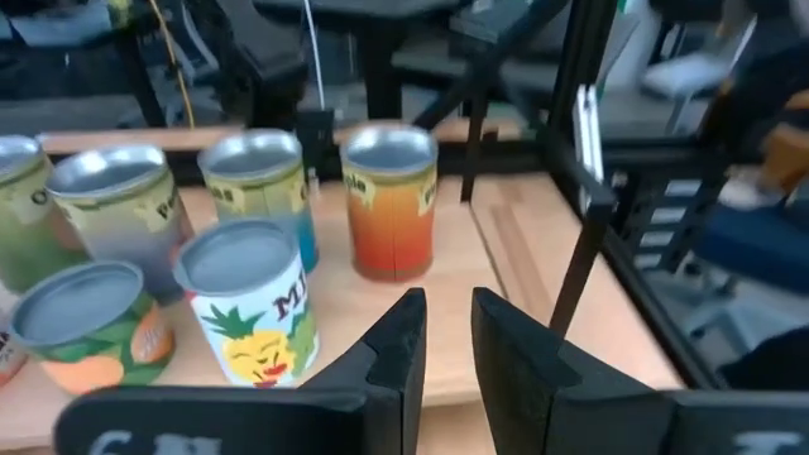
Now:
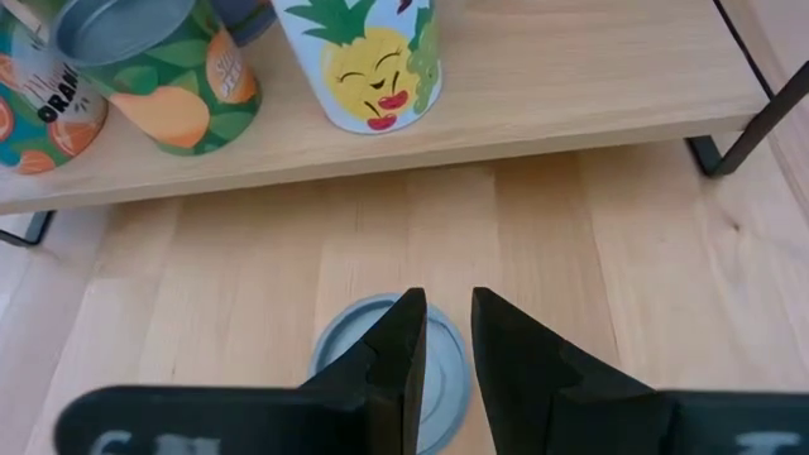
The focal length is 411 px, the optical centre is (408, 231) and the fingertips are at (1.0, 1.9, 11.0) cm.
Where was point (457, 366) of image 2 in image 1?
out of view
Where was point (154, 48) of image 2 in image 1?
[93, 332]
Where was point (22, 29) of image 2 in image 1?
out of view
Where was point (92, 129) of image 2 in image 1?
[6, 376]
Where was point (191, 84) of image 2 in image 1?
[115, 352]
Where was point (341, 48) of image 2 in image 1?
[235, 341]
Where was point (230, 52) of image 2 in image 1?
[155, 324]
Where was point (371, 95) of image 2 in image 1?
[257, 367]
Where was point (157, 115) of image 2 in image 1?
[76, 376]
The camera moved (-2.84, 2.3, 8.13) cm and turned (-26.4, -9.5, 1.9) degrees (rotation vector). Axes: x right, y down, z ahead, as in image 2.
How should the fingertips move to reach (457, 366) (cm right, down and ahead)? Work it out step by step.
Match in image 1: out of view, so can't triangulate
Estimated depth ≈ 16.3 cm
Right of the camera = (x - centre x) · depth / focal length = (457 - 408) · 16.3 / 411 = 1.9 cm
Down from the camera = (y - centre y) · depth / focal length = (366 - 231) · 16.3 / 411 = 5.4 cm
Offset = (right, down, depth) - fingertips = (1.9, 5.4, 16.3) - (1.0, 1.9, 11.0) = (0.9, 3.5, 5.3) cm
Between the fingers? no
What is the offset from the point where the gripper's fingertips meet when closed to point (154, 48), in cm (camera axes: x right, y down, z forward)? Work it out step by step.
Match in image 1: (93, 332)
Lens distortion: small
Without the rotation = (93, 332) rotated by (26.4, 9.5, -1.9) degrees = (192, 147)
Parallax in y = 147 - 48 = 99 px
Pixels from centre = 147 - 231 = -84 px
Depth = (focal length · move down - pixels from centre · move ahead) / parallax = (411 · 2.3 - (-84) · 8.13) / 99 = (945.3 - (-682.92)) / 99 = 1628.22 / 99 = 16.4 cm
Right of the camera ≈ -10.2 cm
Down from the camera ≈ -7.5 cm
Offset = (right, down, depth) - fingertips = (-10.2, -7.5, 16.4) - (1.0, 1.9, 11.0) = (-11.2, -9.4, 5.4) cm
Between the fingers? no
